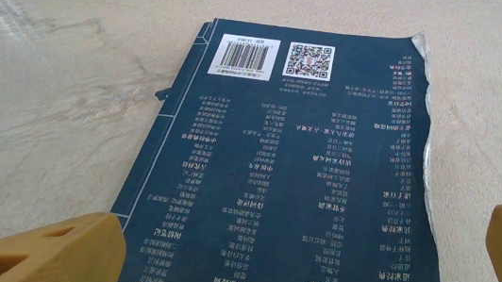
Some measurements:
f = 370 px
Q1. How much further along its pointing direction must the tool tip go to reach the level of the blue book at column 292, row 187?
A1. 56 mm.

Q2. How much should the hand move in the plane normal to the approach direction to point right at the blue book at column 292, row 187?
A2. Left by 3 mm / down by 36 mm.

